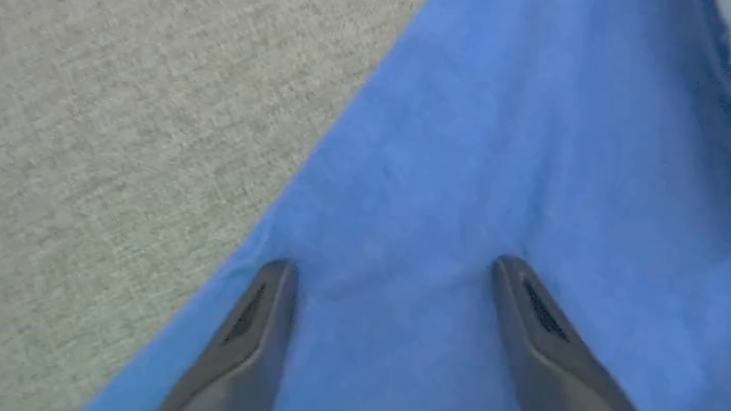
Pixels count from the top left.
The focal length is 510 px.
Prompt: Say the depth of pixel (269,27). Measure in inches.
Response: 4.1 inches

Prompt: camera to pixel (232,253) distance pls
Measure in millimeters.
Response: 96 millimeters

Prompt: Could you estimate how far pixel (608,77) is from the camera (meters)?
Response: 0.107 meters

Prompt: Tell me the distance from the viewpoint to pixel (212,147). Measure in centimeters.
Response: 9.9 centimeters

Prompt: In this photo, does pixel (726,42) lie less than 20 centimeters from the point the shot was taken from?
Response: yes

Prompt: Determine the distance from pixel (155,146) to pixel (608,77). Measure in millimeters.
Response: 92 millimeters

